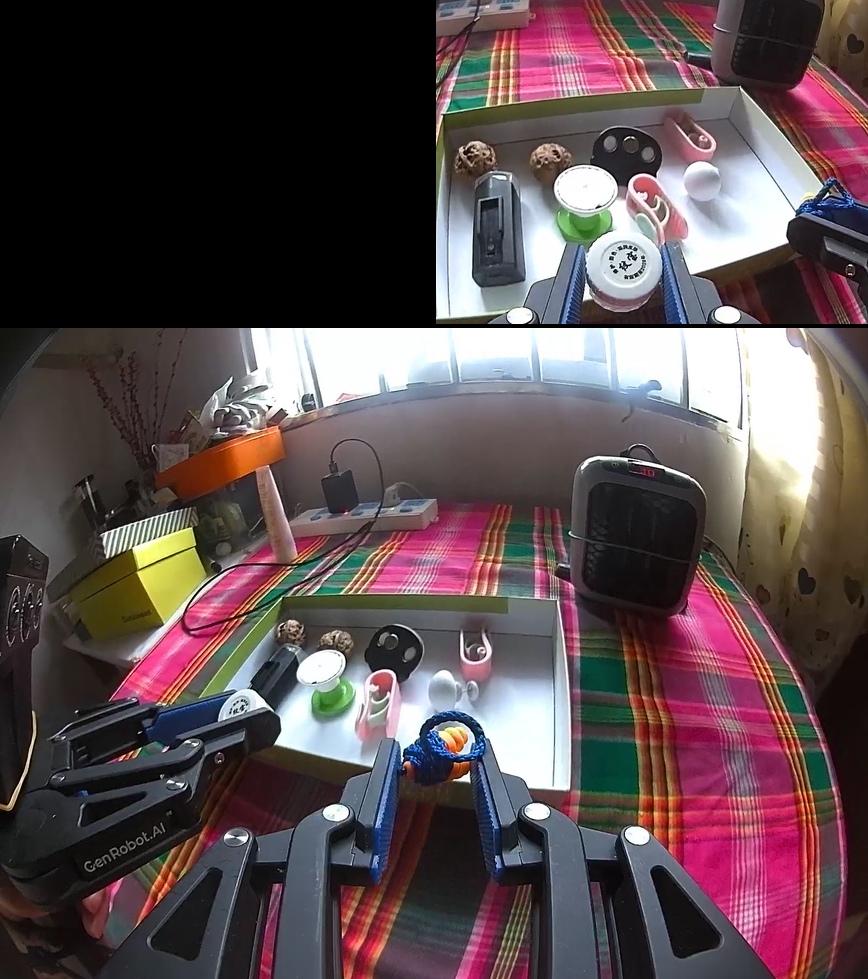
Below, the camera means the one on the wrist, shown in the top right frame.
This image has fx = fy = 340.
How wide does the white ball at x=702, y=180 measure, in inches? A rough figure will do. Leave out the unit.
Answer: 1
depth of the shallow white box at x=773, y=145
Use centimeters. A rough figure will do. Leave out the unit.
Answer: 24
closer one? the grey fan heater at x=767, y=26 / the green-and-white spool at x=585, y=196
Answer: green-and-white spool
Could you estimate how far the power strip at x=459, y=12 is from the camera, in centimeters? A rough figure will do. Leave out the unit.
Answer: 37
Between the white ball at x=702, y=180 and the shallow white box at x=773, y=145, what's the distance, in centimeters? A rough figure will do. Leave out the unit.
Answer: 8
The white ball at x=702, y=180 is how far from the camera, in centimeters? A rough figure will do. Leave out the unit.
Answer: 21
